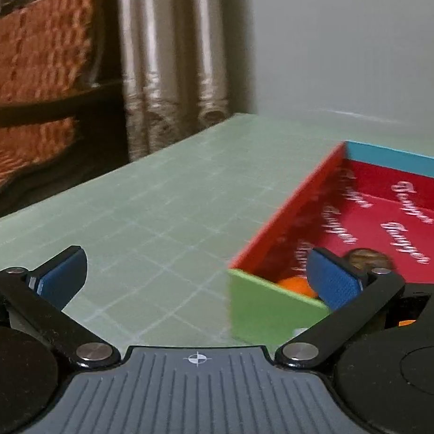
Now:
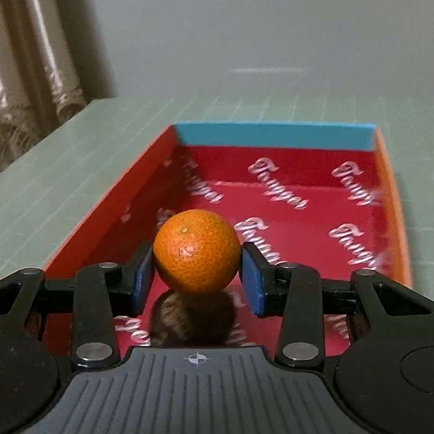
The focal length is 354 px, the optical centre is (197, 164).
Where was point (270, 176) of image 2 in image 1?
[406, 196]
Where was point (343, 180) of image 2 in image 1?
out of view
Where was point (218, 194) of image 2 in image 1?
[368, 203]
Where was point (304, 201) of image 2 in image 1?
[429, 218]
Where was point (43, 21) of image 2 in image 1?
[207, 32]
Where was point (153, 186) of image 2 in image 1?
[328, 182]
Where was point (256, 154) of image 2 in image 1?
[400, 177]
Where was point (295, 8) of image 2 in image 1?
[427, 71]
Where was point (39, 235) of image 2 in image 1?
[214, 205]
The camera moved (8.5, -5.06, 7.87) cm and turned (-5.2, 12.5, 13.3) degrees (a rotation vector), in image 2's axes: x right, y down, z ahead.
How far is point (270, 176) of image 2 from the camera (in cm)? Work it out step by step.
Same point in image 1: (406, 196)
Lens distortion: too large to triangulate
Depth by eye: about 29.1 cm
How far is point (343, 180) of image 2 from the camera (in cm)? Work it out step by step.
Same point in image 1: out of view, so can't triangulate
Depth by eye: about 26.8 cm
